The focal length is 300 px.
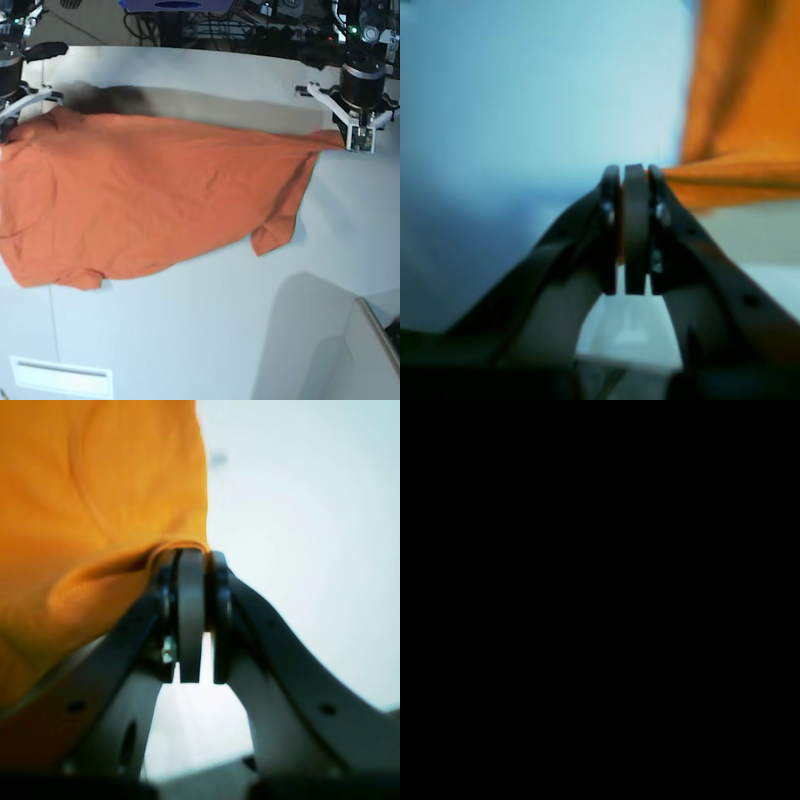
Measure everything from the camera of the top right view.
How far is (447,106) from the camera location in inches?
14.47

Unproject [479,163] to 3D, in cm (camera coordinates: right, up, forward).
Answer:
(-12.9, 3.9, 34.2)

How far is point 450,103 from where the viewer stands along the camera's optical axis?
1.203 feet

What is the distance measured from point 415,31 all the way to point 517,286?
17.75 inches

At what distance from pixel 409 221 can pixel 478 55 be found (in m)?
0.205

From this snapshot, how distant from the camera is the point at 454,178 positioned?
0.352m

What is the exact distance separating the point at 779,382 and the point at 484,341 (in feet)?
0.156

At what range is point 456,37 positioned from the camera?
0.373 m

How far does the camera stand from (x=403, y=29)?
0.404m

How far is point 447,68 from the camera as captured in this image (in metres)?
0.373

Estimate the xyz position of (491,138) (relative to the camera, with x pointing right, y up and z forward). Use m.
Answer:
(-0.116, 0.066, 0.341)

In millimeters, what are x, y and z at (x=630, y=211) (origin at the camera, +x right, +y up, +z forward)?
(10, -4, 97)

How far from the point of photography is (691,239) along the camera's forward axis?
0.260ft

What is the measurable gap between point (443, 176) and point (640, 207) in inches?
12.73

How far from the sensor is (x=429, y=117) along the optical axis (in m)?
0.376

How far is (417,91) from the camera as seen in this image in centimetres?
38.7

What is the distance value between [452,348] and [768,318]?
58mm

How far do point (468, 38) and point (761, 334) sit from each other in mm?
420
